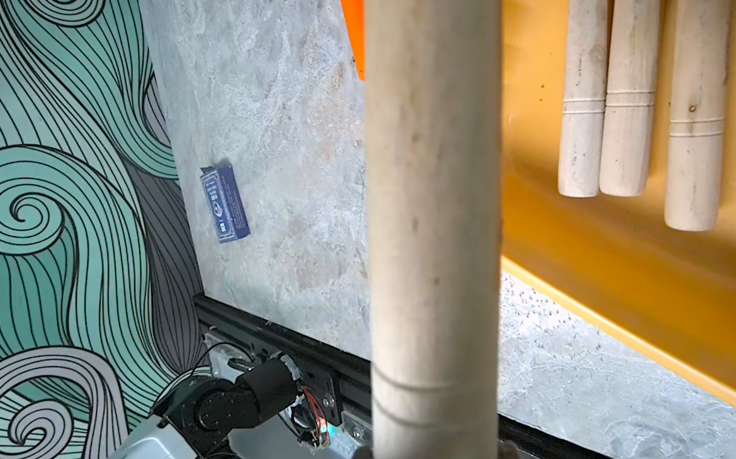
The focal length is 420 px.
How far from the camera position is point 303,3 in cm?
41.2

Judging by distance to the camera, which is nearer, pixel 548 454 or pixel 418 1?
pixel 418 1

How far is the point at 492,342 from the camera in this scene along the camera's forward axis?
0.06m

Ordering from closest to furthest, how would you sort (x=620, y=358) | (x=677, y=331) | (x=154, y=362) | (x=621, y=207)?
(x=677, y=331), (x=621, y=207), (x=620, y=358), (x=154, y=362)

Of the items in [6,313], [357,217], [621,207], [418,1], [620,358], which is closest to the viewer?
[418,1]

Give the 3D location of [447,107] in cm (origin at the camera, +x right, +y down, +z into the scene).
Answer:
(1.1, -1.5, 5.5)

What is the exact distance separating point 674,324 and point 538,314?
120 mm

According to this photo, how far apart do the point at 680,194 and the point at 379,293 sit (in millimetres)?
197

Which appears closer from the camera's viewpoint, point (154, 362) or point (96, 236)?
point (96, 236)

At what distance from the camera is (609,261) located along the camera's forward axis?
0.22 metres

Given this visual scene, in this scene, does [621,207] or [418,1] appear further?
[621,207]

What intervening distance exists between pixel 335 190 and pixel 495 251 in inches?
15.20

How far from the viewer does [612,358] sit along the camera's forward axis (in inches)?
10.39

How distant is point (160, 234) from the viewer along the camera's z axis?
0.78 metres

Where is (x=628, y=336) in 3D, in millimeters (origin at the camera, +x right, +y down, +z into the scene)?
(121, 46, 180)

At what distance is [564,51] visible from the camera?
0.785ft

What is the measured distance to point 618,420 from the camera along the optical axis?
0.27 metres

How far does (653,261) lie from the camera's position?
21.3 cm

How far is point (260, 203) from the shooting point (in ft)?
1.84

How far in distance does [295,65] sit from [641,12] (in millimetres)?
330

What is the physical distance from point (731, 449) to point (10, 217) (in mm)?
838

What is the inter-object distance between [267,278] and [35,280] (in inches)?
13.83

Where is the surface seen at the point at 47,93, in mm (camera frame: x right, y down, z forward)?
(-446, -181, 677)
